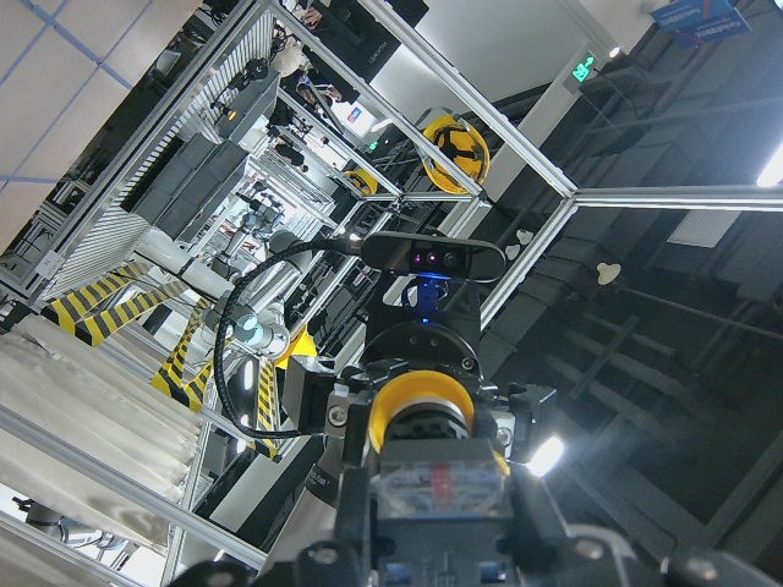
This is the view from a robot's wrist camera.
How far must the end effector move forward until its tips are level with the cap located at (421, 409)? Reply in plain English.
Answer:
Counting only the direction the gripper points, the cap located at (421, 409) is ahead of the jaw tips by 1.5 in.
